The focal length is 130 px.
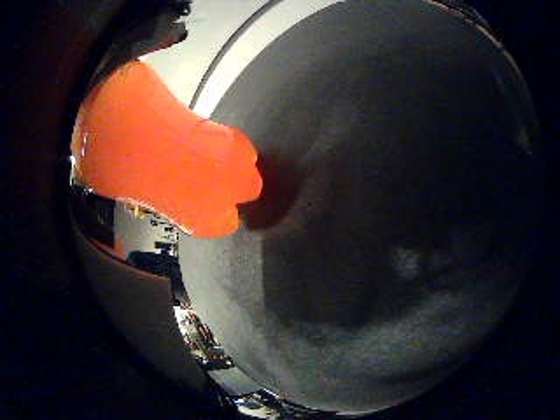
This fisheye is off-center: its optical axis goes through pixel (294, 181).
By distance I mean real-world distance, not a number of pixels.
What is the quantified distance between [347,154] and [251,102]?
0.192 m

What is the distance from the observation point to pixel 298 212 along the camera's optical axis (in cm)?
7.1

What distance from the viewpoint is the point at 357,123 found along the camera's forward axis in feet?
0.213

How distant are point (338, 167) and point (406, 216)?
0.038m

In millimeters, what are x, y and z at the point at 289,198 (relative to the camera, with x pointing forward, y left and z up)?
(78, 7, -14)

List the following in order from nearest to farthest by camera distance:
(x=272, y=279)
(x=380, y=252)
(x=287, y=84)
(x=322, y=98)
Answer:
(x=380, y=252)
(x=272, y=279)
(x=322, y=98)
(x=287, y=84)

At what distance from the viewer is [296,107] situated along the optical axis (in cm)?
10.3

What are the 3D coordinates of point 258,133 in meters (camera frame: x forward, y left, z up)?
(0.129, 0.046, 0.043)

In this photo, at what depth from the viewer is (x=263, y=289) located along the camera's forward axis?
0.218 ft

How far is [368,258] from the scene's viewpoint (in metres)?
0.044

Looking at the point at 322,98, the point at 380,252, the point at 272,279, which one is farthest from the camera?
the point at 322,98

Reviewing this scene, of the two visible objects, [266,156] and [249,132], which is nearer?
[266,156]

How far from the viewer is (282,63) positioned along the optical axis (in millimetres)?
173

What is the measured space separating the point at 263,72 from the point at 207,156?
260mm

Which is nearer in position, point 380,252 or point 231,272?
point 380,252

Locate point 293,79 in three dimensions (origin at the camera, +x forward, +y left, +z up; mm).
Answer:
(127, 10, 107)

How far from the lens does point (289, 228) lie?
7.1cm

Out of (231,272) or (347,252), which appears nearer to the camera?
(347,252)

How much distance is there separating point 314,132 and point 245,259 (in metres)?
0.106

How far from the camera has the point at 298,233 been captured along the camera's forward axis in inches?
2.62

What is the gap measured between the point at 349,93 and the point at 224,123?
27.6 centimetres

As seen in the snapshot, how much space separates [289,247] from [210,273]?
142 mm

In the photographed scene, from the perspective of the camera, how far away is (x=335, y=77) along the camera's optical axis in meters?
0.087
